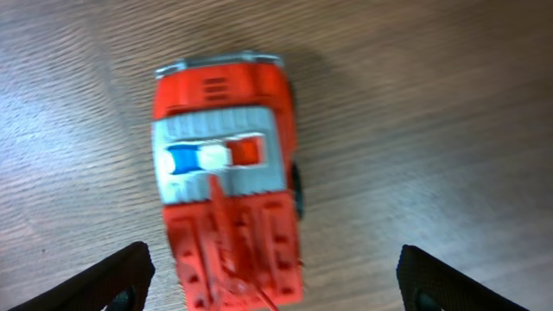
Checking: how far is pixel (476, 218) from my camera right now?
179 mm
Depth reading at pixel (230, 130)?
85 mm
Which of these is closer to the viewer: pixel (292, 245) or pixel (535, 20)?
Pixel (292, 245)
